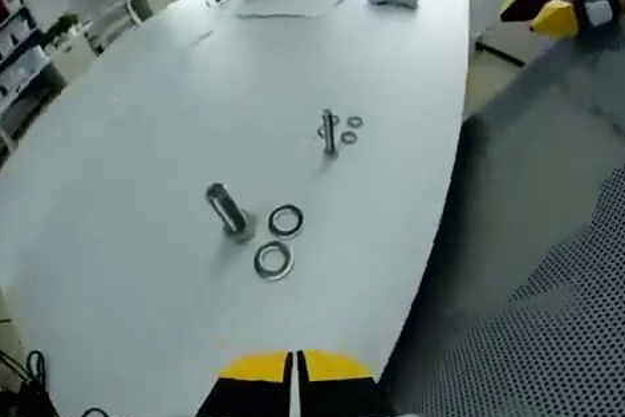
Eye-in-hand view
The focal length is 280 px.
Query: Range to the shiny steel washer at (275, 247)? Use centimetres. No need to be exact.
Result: The distance between the lens and the shiny steel washer at (275, 247) is 26 cm.
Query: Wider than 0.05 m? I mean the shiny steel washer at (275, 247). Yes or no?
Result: no
